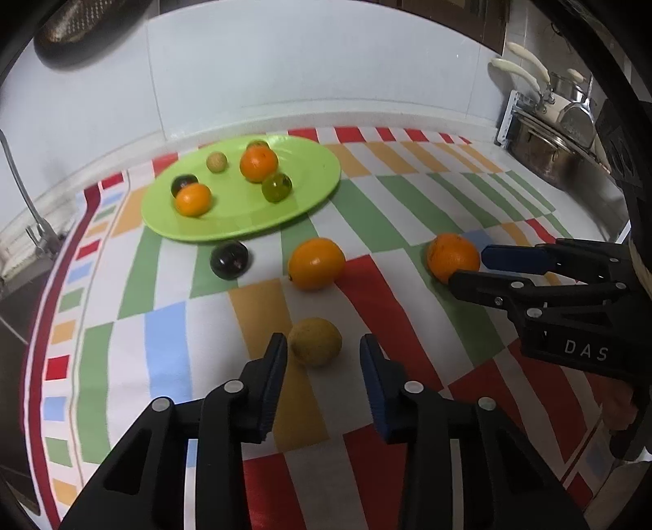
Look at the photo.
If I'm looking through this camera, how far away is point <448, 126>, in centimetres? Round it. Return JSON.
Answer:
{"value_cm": 40}
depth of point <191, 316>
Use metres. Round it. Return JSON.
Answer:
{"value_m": 0.15}
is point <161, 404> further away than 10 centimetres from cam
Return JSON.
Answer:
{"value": false}
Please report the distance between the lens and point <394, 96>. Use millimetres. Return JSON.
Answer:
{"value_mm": 344}
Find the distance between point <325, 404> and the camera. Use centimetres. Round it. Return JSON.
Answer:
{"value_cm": 12}
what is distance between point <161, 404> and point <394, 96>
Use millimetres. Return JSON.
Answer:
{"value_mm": 491}
